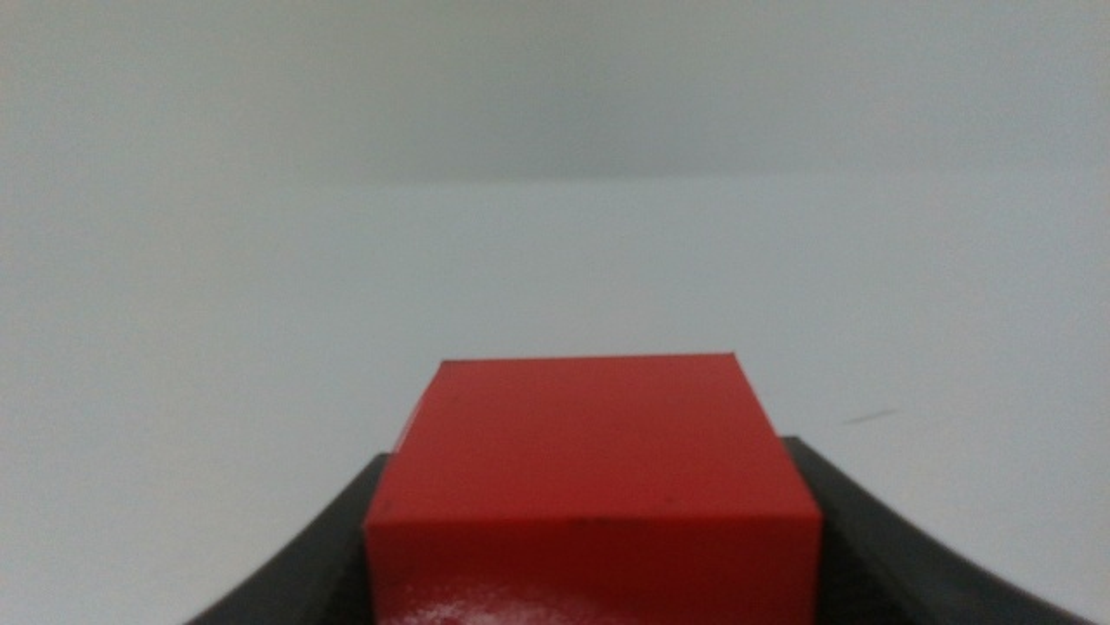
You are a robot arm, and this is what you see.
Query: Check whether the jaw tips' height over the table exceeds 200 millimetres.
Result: Nope
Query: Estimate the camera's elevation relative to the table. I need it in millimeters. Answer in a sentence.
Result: The camera is at 209 millimetres.
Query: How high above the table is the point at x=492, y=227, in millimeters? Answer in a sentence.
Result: Its height is 0 millimetres.
